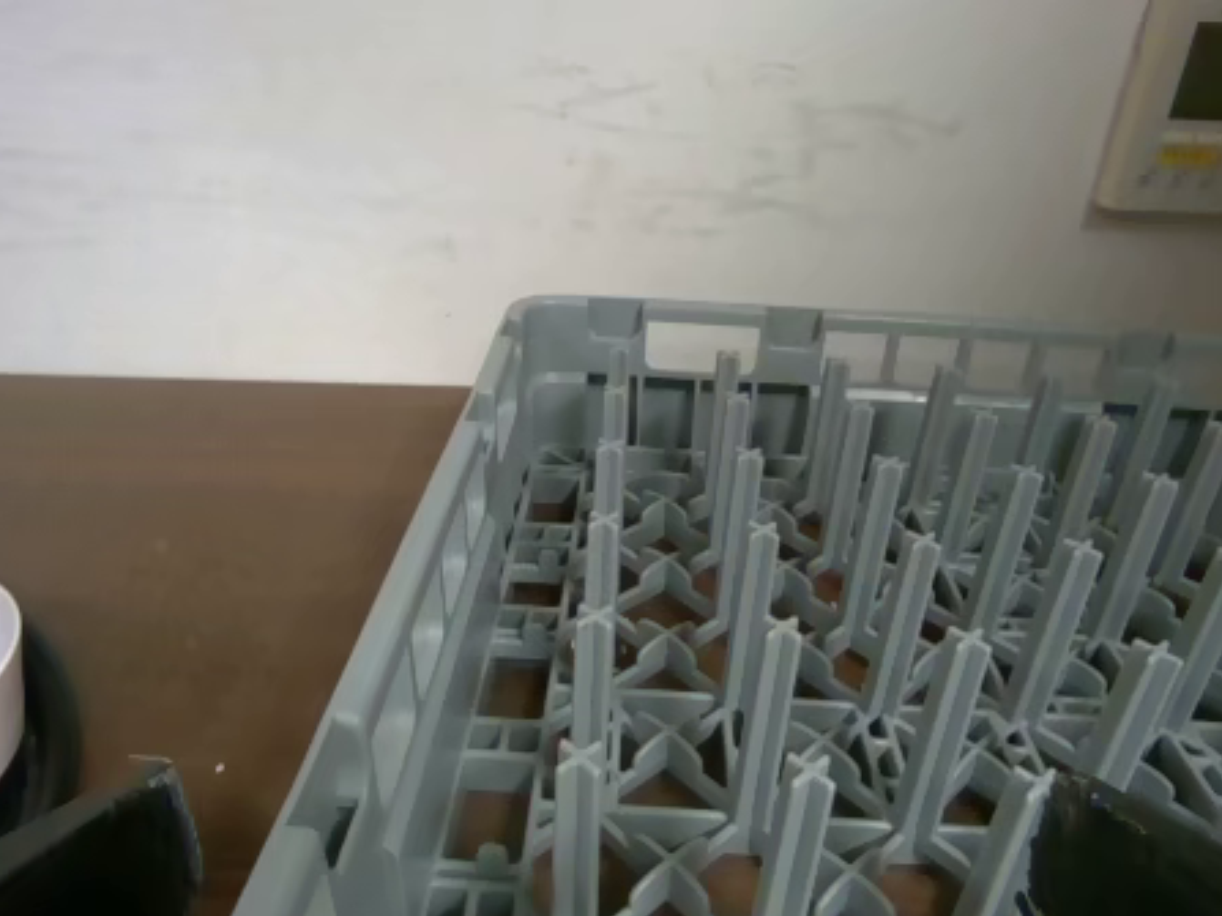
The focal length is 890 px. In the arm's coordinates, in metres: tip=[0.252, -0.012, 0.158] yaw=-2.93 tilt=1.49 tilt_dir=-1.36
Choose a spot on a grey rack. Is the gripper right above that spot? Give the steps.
Grey rack: at (843, 657)
Going straight down, the gripper lands: below the picture
Gap right in the picture ≈ 0.100 m
Gap up in the picture ≈ 0.223 m
Picture right, in the arm's axes = (cos(yaw), sin(yaw)) = (cos(-2.93), sin(-2.93)) = (-0.978, -0.210)
Picture up, in the arm's axes = (-sin(yaw), cos(yaw)) = (0.210, -0.978)
Move = gap right × picture right + gap up × picture up = 0.100 × (-0.978, -0.210) + 0.223 × (0.210, -0.978) = (-0.051, -0.239) m
New position = tip + move = (0.252, -0.012) + (-0.051, -0.239) = (0.201, -0.251) m
Distance to move = √((-0.051)² + (-0.239)²) = 0.244 m
Lined up (within 0.02 m)? 0.244 ≥ 0.02, so no
